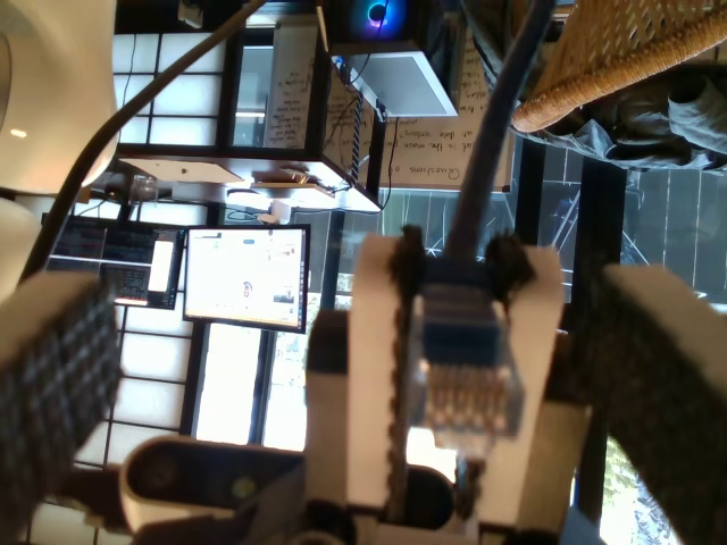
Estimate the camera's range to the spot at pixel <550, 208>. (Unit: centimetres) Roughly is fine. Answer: Looks like 250 centimetres.
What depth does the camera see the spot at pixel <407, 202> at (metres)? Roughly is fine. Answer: It's about 2.71 metres away.
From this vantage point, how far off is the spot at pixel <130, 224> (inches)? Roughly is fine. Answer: The depth is 97 inches.
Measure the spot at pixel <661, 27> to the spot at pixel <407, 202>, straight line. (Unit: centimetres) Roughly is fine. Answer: My estimate is 164 centimetres.
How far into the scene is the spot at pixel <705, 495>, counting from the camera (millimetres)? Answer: Around 93 millimetres.
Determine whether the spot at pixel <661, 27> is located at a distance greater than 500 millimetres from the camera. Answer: yes
